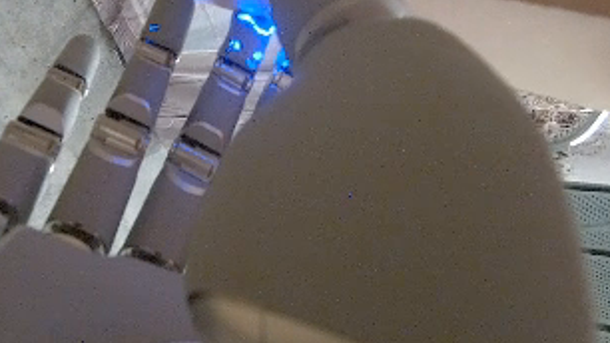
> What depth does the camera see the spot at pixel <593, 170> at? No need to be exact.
roughly 0.73 metres
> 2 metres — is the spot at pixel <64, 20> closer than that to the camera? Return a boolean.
true
